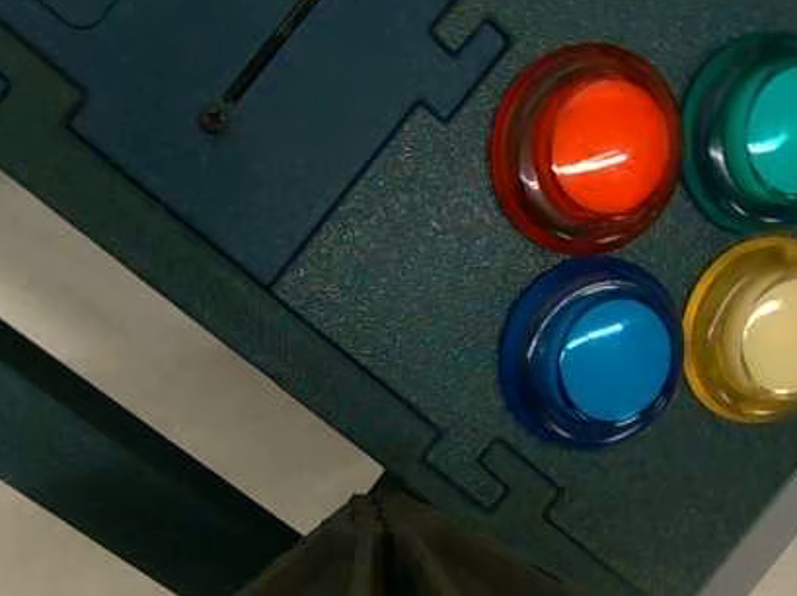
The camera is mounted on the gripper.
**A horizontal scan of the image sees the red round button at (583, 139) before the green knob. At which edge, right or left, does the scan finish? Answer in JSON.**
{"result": "right"}

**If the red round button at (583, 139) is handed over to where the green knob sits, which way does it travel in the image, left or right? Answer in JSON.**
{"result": "right"}

